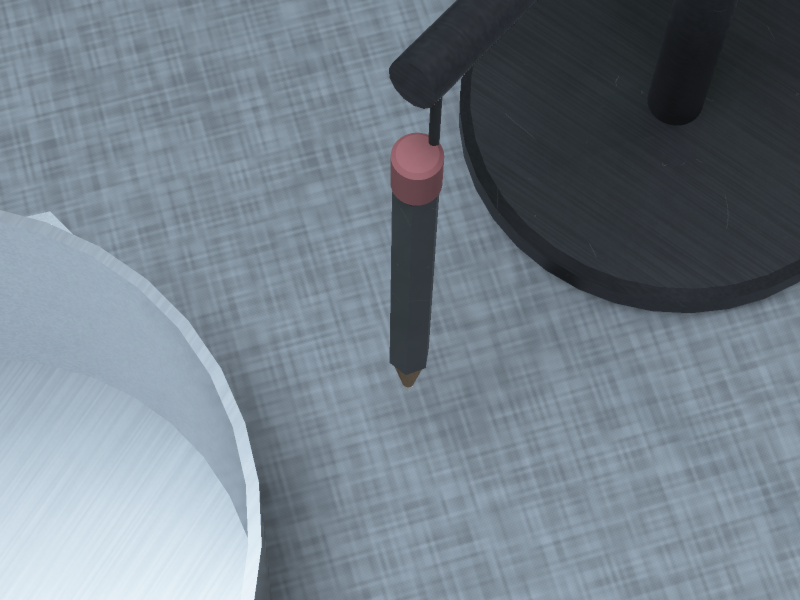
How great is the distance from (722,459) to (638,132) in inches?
4.00

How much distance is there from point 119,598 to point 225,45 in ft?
0.591

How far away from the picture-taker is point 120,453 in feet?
1.672

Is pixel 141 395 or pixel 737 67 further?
pixel 737 67

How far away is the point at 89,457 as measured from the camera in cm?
50.9

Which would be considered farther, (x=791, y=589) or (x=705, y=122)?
(x=705, y=122)

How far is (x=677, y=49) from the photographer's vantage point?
50.7 cm

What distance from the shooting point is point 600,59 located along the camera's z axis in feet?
1.810

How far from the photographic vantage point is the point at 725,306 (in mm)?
529

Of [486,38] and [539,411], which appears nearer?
[486,38]

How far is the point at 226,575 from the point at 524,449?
0.092 meters

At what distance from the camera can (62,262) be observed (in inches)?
17.62

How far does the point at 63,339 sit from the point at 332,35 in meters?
0.139

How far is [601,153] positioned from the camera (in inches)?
21.20

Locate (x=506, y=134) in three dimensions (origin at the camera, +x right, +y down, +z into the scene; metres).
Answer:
(0.032, -0.050, 0.541)

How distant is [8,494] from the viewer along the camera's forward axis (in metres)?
0.505

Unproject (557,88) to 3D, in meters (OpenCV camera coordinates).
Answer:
(0.048, -0.064, 0.547)
